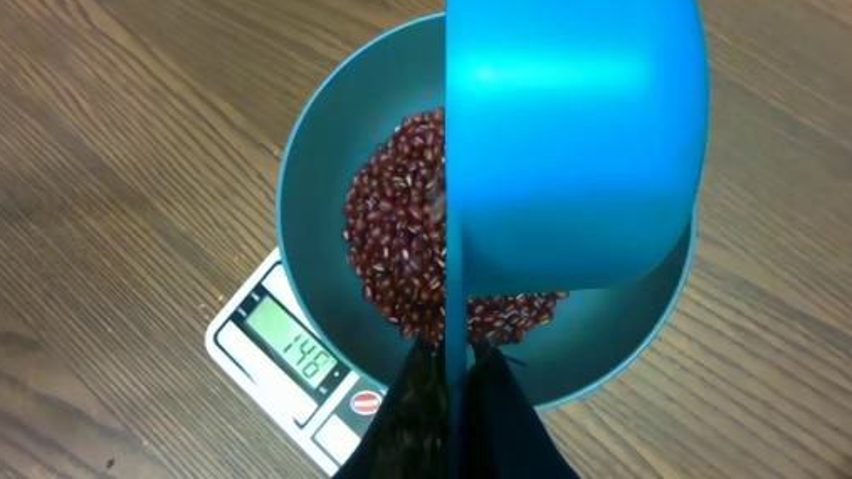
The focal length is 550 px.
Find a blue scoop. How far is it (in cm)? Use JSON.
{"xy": [578, 57], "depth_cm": 8.5}
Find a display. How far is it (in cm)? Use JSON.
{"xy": [271, 321], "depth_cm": 28.5}
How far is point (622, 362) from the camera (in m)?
0.20
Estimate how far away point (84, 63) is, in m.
0.35
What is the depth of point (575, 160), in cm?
8.6
